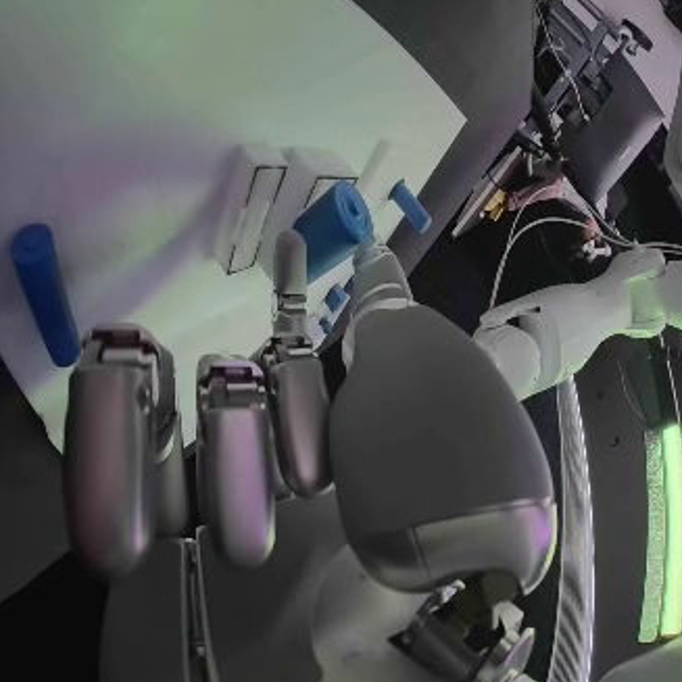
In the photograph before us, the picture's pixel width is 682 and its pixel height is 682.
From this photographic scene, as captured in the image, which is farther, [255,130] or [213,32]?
[255,130]

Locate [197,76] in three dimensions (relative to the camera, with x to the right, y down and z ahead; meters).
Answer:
(-0.048, -0.070, 0.069)

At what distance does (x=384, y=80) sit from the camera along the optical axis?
0.440ft

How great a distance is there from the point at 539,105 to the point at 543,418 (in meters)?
2.232

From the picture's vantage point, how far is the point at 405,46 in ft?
0.406

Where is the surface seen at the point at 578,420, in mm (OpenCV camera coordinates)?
(2210, 615, 2025)

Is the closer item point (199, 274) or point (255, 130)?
point (255, 130)

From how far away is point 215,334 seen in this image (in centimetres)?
20.0

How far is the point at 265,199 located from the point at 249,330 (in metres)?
0.132

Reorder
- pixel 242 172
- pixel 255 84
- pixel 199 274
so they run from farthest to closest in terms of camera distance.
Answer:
pixel 199 274, pixel 242 172, pixel 255 84

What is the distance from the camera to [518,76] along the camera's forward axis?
0.281m

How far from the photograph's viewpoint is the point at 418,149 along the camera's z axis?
0.762 feet

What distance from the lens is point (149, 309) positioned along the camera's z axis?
0.126 m

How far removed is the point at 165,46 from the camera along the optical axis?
0.055 meters

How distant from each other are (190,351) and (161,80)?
15.4 centimetres

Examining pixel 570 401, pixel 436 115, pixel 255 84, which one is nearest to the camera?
pixel 255 84

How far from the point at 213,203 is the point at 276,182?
30mm

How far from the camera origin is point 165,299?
132 millimetres

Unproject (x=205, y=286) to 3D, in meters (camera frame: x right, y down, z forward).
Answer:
(-0.080, -0.025, 0.153)

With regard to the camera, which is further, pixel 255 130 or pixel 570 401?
pixel 570 401

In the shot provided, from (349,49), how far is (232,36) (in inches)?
2.40

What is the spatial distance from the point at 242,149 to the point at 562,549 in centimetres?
242.6

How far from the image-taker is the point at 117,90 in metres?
0.053
